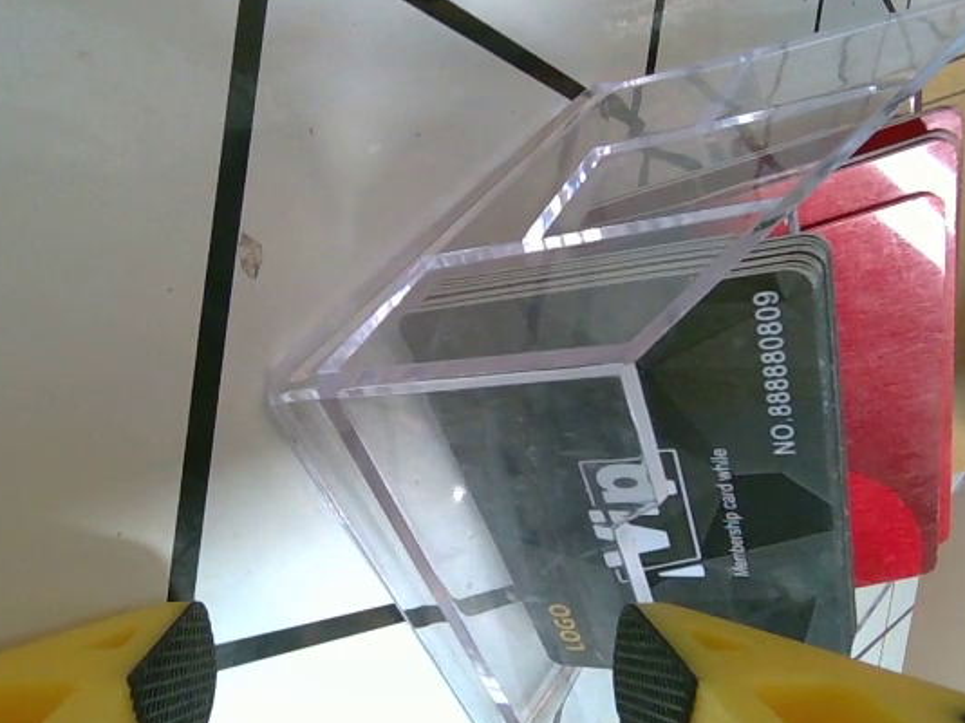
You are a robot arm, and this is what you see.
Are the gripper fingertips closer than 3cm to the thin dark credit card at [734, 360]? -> no
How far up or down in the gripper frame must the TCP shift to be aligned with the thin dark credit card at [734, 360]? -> up by 2.9cm
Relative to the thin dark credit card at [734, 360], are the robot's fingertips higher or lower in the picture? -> lower
